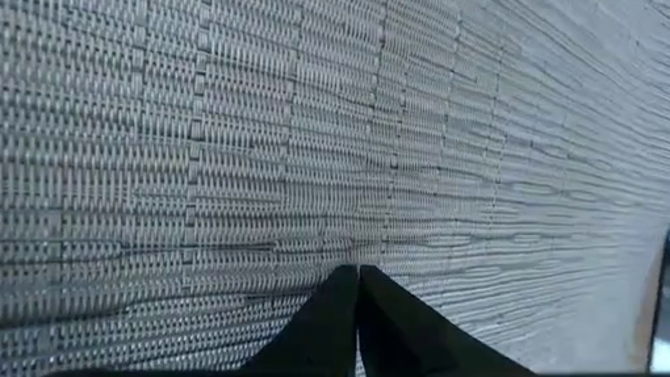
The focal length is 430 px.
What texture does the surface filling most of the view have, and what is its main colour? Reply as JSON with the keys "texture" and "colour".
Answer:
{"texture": "woven", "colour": "grey"}
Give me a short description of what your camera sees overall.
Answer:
A grey surface with a fine weave and raised lines fills nearly the whole view. The dark tips of your gripper show at the bottom, and a small patch of something dark and brownish is visible at the right edge.
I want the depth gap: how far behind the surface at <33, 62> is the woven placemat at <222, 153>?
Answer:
2.0 centimeters
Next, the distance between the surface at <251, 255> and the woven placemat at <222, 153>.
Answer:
2.2 centimeters
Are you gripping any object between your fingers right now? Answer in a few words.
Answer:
No object visibly gripped
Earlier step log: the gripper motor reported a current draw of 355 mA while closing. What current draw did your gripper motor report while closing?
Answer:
The gripper motor reported a current draw of 355 mA.
